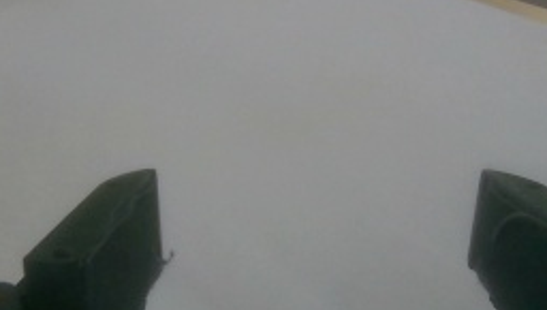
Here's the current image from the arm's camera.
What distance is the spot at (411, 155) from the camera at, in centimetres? I'd estimate 24.1 cm.
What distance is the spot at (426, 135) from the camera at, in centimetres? I'd estimate 25.5 cm.
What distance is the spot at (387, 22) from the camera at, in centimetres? I'd estimate 36.5 cm.
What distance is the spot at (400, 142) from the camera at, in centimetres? I'd estimate 24.9 cm.
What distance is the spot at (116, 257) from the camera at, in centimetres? I'd estimate 7.2 cm.
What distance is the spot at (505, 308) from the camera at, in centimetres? I'd estimate 8.5 cm.
